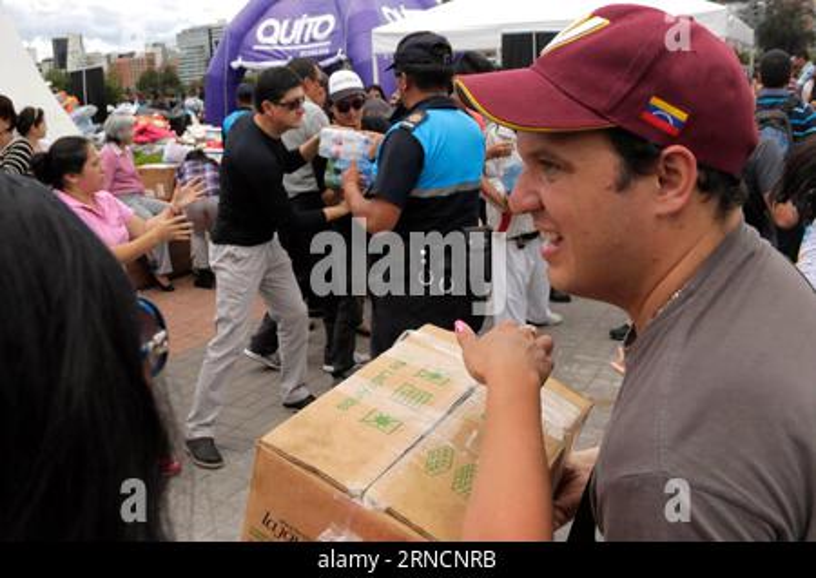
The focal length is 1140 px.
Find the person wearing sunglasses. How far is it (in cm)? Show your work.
Location: (256, 256)
Endpoints: (220, 466), (281, 67)
Size in pixels = sqrt((281 - 220)^2 + (466 - 67)^2) = 404 px
True size: about 175.0 cm
Distance from the camera = focal length * true size / size in pixels = 1140 * 175.0 / 404 = 493.8 cm
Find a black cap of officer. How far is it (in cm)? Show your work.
Location: (423, 53)
Endpoints: (394, 57), (452, 51)
Size in pixels = sqrt((452 - 394)^2 + (57 - 51)^2) = 58 px
True size: about 22.7 cm
Distance from the camera = focal length * true size / size in pixels = 1140 * 22.7 / 58 = 446.2 cm
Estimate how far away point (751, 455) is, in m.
2.482
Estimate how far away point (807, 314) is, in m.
2.611
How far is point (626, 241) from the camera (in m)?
2.706
